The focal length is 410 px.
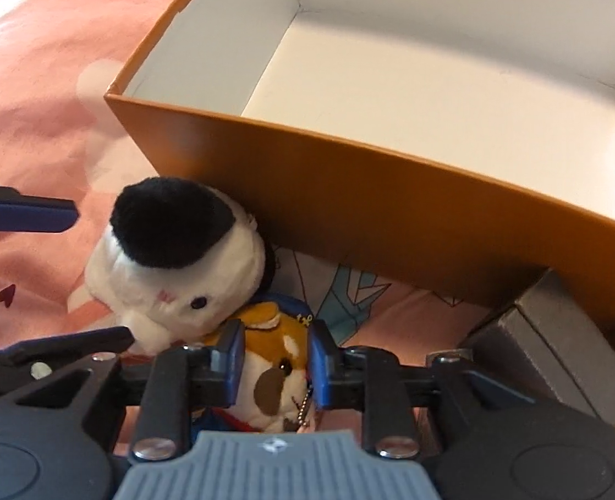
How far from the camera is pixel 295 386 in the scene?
0.530ft

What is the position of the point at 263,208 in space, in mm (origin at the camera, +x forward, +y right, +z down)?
(182, -20, -18)

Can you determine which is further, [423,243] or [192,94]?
[192,94]

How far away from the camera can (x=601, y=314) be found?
15.5 cm

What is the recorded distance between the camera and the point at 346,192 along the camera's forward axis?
0.143 meters

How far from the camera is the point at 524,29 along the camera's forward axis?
23.8 cm

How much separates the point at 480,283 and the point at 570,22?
20.5 centimetres

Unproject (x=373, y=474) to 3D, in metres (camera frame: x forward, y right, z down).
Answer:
(0.050, 0.009, 0.031)

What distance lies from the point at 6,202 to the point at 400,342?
0.192 metres

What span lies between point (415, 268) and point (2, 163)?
0.714 feet

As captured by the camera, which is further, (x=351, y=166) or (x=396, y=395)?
(x=351, y=166)

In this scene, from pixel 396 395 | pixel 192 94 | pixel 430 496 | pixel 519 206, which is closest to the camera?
pixel 430 496

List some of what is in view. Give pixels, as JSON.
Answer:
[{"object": "small ball chain", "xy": [304, 405]}]

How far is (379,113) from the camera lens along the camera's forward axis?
9.98 inches

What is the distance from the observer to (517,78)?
0.251 m

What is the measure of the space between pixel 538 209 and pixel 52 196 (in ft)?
0.740

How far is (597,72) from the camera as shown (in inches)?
9.36

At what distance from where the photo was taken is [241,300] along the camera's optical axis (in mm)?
167
